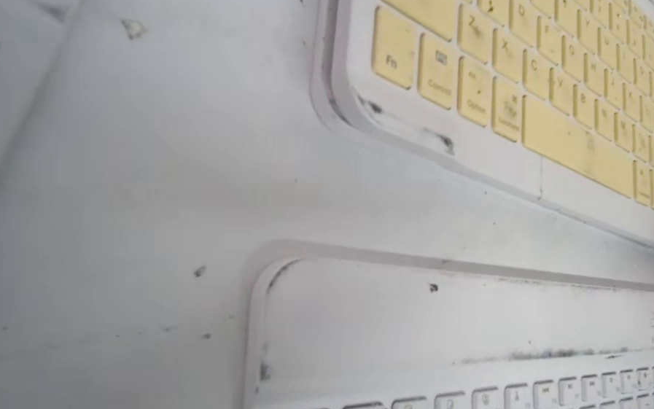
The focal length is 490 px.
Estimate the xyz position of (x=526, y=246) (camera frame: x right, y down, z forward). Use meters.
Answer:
(0.078, 0.015, 0.180)

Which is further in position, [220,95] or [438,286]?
[438,286]

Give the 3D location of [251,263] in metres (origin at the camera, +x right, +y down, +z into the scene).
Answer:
(-0.017, 0.014, 0.125)

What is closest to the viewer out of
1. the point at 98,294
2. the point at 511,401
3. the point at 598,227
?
the point at 98,294

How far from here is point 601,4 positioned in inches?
8.02

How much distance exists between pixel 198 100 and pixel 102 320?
0.050 m

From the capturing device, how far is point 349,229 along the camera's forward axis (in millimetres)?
140

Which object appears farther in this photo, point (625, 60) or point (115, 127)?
point (625, 60)

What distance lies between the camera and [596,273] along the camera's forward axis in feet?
0.671

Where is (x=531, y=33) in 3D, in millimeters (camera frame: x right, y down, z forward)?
(75, -59, 171)

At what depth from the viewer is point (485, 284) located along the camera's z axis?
0.165 m

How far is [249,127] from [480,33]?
0.080m

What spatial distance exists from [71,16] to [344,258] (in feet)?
0.255

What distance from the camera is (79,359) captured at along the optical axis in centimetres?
10.5

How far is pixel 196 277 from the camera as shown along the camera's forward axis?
11.8 cm

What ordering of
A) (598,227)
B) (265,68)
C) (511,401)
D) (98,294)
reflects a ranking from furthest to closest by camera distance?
(598,227) → (511,401) → (265,68) → (98,294)

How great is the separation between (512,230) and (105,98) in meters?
0.134

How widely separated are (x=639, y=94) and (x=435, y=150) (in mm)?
145

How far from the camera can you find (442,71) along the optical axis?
0.143 m

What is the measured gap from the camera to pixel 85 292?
108mm

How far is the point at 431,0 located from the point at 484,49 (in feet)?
0.080

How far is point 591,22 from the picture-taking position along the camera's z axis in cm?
19.6
